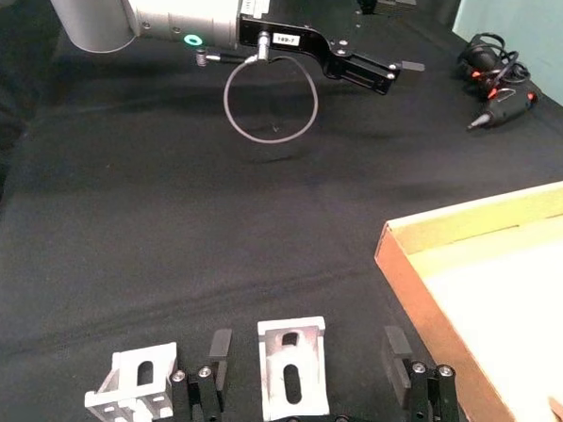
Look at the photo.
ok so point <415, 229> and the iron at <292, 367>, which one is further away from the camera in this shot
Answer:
point <415, 229>
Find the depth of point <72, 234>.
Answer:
11in
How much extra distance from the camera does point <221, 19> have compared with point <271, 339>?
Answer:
3in
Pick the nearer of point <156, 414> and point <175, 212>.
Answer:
point <156, 414>
